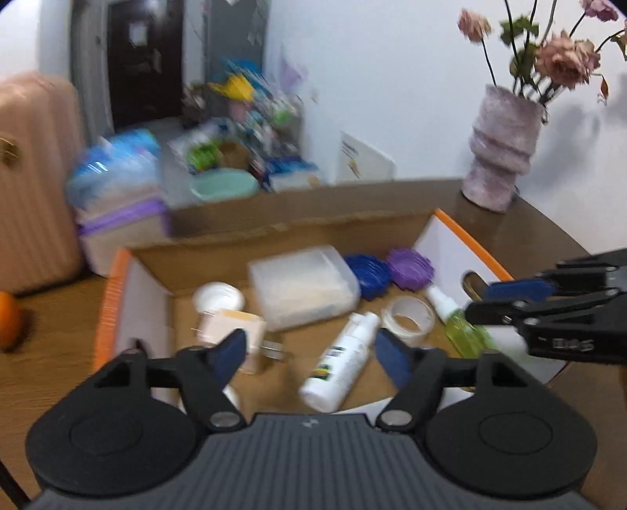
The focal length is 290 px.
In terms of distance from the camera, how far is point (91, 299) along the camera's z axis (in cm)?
25.0

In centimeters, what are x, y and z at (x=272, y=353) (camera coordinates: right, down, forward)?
(-3.1, 7.2, 22.1)

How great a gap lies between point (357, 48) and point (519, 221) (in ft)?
3.566

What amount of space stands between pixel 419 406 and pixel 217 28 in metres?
2.918

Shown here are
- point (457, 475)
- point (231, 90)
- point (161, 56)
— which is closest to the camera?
point (457, 475)

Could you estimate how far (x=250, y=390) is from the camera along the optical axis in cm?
20.6

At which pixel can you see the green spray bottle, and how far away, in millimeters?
[460,329], 236 millimeters

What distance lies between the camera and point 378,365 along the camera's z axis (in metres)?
0.232

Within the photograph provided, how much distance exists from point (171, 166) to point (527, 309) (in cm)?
284.3

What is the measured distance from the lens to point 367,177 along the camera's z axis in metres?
1.255

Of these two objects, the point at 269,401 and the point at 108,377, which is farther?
the point at 269,401

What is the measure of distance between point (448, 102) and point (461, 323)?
32.06 inches

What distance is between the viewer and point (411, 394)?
2.74 inches

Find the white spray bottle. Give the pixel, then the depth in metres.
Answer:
(341, 361), 0.201 metres

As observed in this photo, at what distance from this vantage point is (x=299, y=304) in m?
0.237

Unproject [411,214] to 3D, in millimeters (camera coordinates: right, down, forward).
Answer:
(106, -50, 300)

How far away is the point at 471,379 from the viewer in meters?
0.081

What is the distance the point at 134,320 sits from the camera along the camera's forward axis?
185mm

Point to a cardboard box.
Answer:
(298, 223)

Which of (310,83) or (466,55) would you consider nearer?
(466,55)

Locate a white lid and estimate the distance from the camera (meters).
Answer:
[217, 297], 0.255 meters
